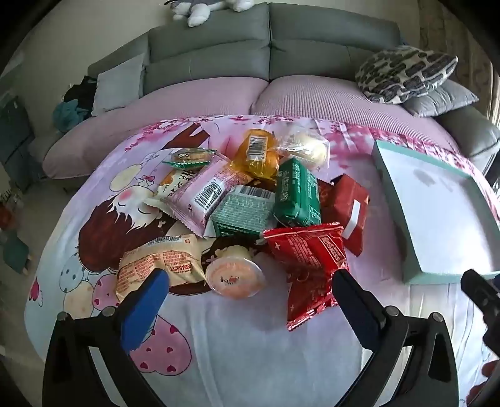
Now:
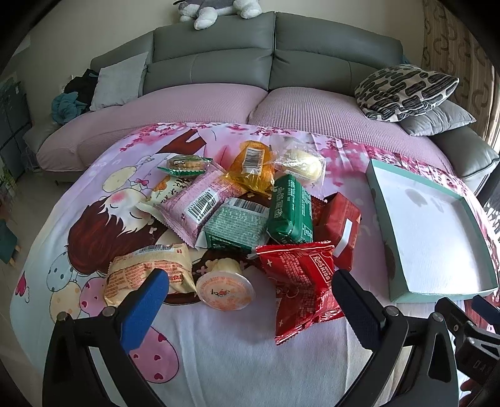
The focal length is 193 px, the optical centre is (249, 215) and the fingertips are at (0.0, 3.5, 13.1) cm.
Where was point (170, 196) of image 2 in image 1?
[177, 188]
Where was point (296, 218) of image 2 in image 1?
[302, 201]
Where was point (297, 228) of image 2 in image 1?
[304, 211]
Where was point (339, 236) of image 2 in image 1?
[347, 217]
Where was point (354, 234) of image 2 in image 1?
[363, 214]
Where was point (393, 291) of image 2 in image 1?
[406, 272]
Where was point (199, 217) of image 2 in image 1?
[206, 207]
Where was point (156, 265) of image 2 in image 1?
[164, 255]
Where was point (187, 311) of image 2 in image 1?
[199, 301]
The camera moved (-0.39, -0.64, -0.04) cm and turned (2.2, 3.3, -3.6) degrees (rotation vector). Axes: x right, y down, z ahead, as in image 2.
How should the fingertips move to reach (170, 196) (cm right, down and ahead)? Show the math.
Same point in image 1: (177, 188)
Lens distortion: small
With the camera's turn undone = (177, 188) rotated by (-2.2, -3.3, 3.6) degrees = (166, 190)
Parallax in y = 190 − 196 = -6 px, too small to triangulate
Depth by eye ≈ 23.0 cm
Right of the camera ≈ -10.0 cm
Down from the camera ≈ -2.5 cm
From the fingertips = (right, down, depth) − fingertips = (-10.0, -2.5, 23.0) − (0.0, 3.5, 13.1) = (-10.0, -6.0, 9.9) cm
If I closed now, would that point be between the fingertips? no
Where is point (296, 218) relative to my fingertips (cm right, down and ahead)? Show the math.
Same point in image 1: (302, 201)
Lens distortion: small
With the camera's turn undone = (302, 201) rotated by (-2.2, -3.3, 3.6) degrees = (291, 212)
Parallax in y = 212 − 218 = -6 px, too small to triangulate
Depth by eye ≈ 16.8 cm
Right of the camera = (x − centre x) × depth / focal length = (296 − 249) × 16.8 / 193 = 4.1 cm
Down from the camera = (y − centre y) × depth / focal length = (218 − 215) × 16.8 / 193 = 0.3 cm
From the fingertips = (right, down, depth) − fingertips = (4.1, 0.3, 16.8) − (0.0, 3.5, 13.1) = (4.1, -3.2, 3.7) cm
If I closed now, would that point be between the fingertips? no
